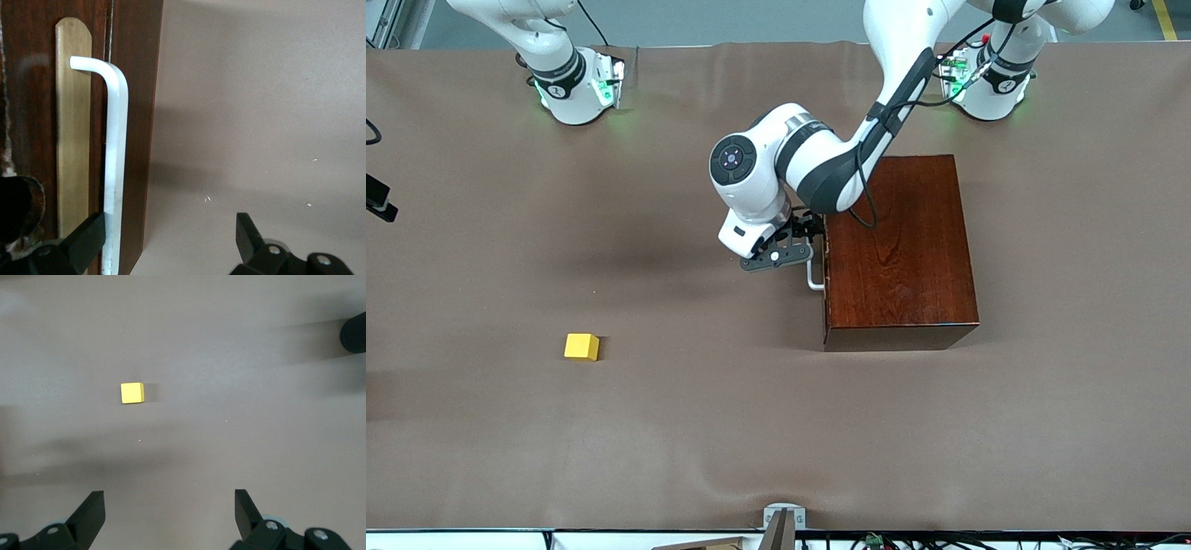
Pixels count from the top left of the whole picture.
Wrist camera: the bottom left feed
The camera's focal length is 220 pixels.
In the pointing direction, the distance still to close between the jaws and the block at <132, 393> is 406 millimeters.
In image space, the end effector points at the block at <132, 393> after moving up.
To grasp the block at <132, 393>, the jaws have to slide left.
